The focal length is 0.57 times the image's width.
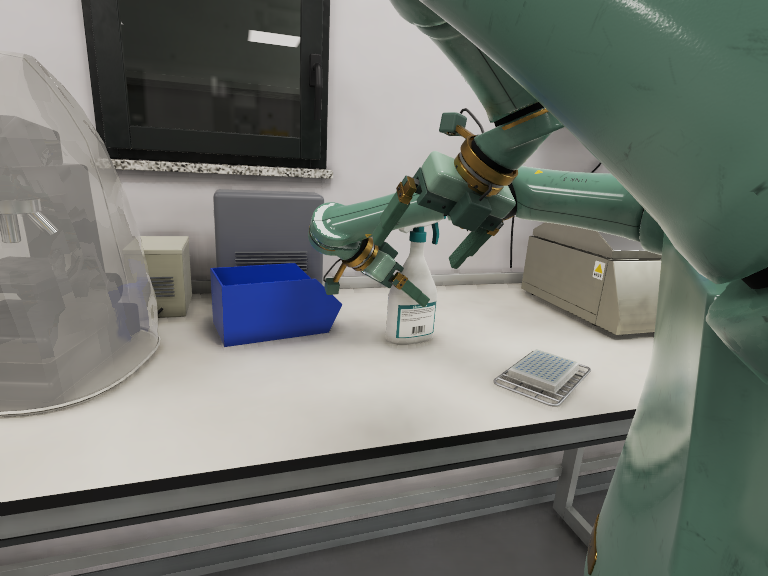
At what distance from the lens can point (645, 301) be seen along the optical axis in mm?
1010

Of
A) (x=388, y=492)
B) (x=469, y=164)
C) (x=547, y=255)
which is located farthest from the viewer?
(x=388, y=492)

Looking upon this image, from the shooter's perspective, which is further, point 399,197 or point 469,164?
point 399,197

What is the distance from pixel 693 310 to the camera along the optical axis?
0.835ft

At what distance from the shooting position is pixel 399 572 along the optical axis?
1.419 m

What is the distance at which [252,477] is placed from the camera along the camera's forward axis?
1.831ft

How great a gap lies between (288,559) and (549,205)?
4.565 feet

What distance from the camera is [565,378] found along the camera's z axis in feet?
2.530

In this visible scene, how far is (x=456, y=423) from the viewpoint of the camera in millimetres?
644

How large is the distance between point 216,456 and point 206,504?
0.062m

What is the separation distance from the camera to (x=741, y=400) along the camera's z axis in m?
0.218

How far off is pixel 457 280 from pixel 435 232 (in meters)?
0.493

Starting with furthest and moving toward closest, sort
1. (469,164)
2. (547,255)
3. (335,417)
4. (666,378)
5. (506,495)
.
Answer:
(506,495), (547,255), (335,417), (469,164), (666,378)

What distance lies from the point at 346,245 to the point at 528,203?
12.17 inches

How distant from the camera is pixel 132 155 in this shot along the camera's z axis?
1.009m

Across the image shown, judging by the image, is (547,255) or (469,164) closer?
(469,164)

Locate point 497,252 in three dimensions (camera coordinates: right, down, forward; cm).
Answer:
(35.2, -11.0, 138.4)

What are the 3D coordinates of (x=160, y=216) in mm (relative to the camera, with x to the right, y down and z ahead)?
(-535, -171, 1069)

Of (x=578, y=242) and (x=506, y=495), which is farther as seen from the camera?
(x=506, y=495)

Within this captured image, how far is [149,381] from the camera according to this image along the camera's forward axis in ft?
2.317

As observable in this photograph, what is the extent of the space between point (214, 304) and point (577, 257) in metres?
0.851

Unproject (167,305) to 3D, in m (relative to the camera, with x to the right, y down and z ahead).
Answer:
(-0.465, 0.038, 0.958)

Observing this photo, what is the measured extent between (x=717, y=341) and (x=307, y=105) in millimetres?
1030
